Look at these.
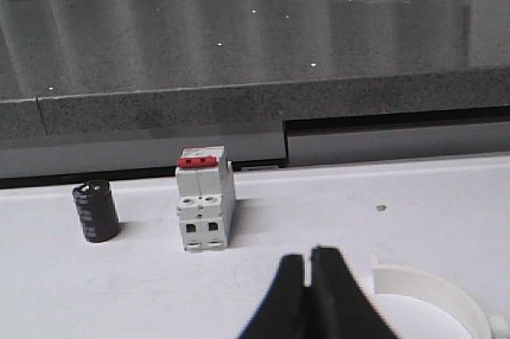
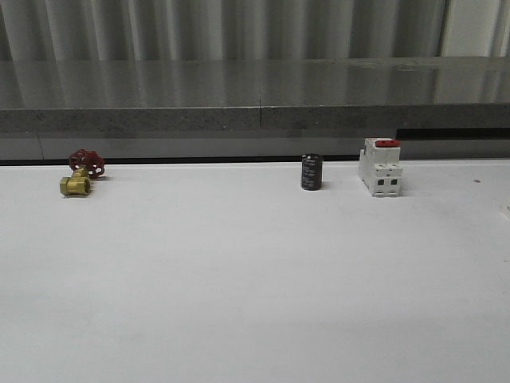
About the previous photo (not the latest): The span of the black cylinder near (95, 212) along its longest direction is 2 inches.
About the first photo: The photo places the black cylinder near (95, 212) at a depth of 19 inches.
